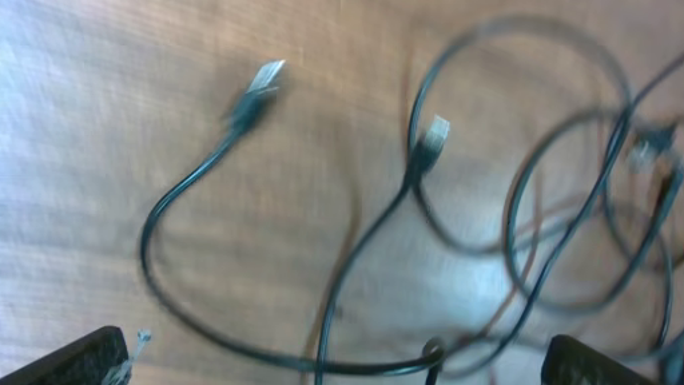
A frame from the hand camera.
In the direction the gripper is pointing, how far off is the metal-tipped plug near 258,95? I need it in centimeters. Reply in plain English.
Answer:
The forward offset of the metal-tipped plug near 258,95 from the gripper's fingertips along the tool axis is 10.9 cm.
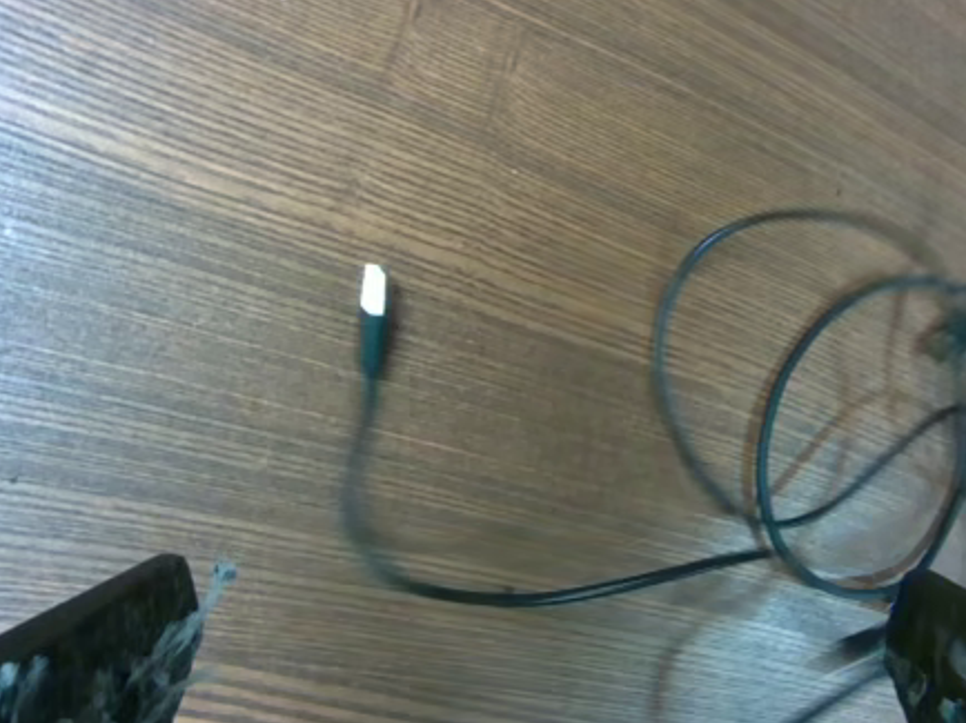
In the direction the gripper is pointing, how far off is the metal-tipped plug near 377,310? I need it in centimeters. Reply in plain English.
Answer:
The forward offset of the metal-tipped plug near 377,310 from the gripper's fingertips along the tool axis is 13.6 cm.
